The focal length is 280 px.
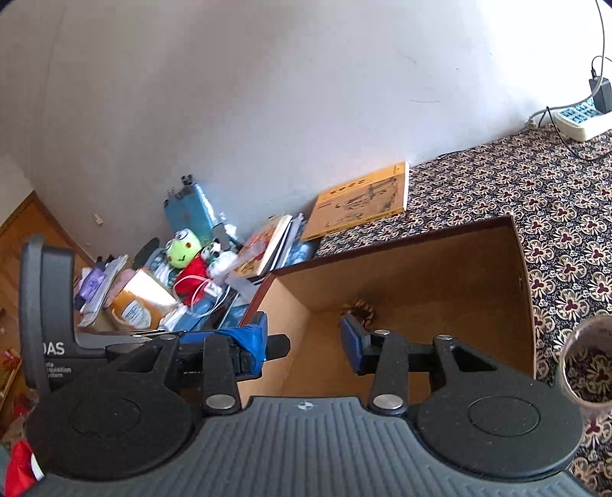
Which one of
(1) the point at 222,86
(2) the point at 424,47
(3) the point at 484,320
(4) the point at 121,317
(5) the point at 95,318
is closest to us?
(3) the point at 484,320

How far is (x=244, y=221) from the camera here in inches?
36.02

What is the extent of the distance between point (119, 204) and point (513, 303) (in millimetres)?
1447

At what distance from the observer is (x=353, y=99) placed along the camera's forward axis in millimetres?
540

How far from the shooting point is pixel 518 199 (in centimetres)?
33.9

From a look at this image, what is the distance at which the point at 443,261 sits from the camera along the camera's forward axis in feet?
0.91

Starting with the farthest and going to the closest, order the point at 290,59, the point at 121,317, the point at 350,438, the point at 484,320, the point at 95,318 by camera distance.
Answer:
the point at 95,318, the point at 121,317, the point at 290,59, the point at 484,320, the point at 350,438

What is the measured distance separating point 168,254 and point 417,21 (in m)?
0.92

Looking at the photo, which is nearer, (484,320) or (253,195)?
(484,320)

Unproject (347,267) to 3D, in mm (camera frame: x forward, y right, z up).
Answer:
(335, 49, -20)

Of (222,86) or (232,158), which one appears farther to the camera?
(232,158)

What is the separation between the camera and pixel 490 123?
17.92 inches

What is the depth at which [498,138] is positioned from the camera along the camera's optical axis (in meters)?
0.47

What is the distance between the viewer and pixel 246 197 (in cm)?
84.1

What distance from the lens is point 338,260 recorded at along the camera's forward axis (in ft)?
1.10

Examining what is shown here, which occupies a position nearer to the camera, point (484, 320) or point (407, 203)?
point (484, 320)

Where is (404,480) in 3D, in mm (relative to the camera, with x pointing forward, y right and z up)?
(34, 16, -39)

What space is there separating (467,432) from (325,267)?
12.10 inches

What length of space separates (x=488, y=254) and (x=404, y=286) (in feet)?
0.36

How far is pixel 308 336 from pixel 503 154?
48.8 cm

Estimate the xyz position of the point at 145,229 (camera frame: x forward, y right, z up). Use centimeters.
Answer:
(118.9, -76.2, 9.7)

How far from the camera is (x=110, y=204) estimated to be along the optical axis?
1163mm

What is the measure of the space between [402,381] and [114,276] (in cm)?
120.6
